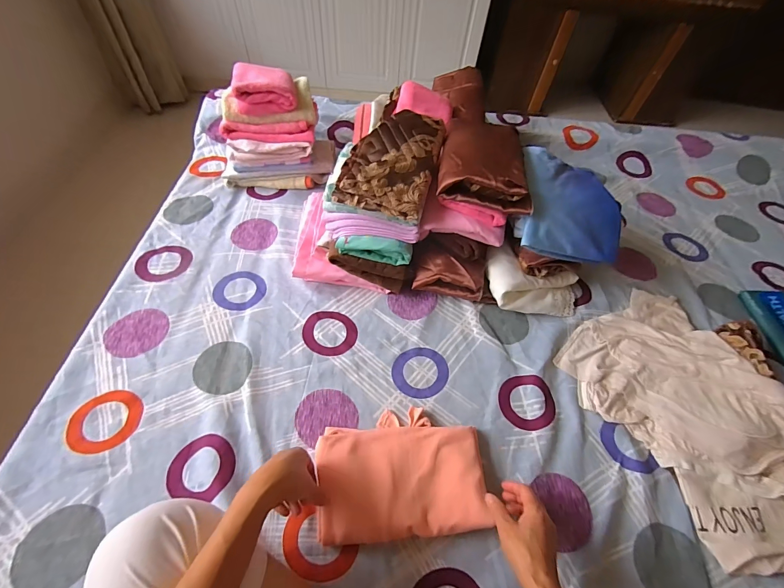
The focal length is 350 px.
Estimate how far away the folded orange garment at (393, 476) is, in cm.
48.0
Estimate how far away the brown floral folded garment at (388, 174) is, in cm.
61.0
